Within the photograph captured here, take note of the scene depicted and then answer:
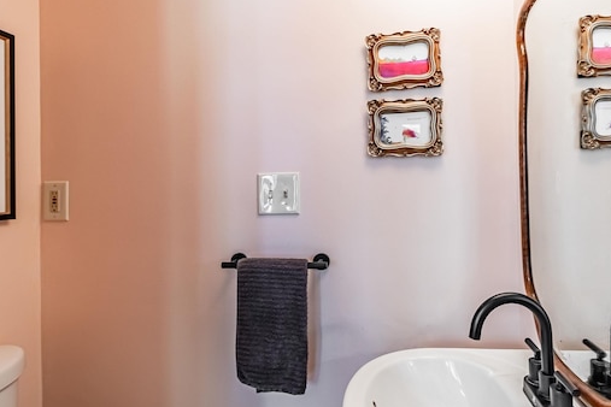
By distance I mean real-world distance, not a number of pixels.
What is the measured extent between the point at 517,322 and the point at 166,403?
3.32ft

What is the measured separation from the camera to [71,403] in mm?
1099

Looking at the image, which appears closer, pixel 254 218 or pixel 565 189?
pixel 565 189

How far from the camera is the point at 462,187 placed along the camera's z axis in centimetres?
97

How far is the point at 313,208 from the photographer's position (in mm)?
1007

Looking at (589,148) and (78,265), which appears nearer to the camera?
(589,148)

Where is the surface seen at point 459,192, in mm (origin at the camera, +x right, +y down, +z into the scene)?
(407, -33, 974)

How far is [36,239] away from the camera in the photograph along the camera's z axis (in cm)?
107

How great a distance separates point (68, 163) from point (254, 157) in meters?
0.60

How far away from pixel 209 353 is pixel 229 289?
200 millimetres

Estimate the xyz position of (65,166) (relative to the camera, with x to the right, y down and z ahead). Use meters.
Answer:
(-0.76, -0.12, 1.06)

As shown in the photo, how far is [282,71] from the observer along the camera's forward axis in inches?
39.3

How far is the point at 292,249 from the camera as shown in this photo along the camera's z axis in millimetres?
1020

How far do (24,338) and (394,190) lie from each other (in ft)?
3.90

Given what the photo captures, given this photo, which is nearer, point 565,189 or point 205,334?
point 565,189

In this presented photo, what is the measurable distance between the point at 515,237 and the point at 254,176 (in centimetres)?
71

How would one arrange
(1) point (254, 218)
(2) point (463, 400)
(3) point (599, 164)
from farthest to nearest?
1. (1) point (254, 218)
2. (2) point (463, 400)
3. (3) point (599, 164)

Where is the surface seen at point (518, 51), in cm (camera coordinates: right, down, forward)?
(53, -38, 90)

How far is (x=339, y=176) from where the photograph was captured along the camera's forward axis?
995 millimetres

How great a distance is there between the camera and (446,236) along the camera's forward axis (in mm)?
983

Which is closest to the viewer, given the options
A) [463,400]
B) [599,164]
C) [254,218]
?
[599,164]

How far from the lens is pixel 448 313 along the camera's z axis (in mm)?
991

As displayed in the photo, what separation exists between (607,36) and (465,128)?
360 mm
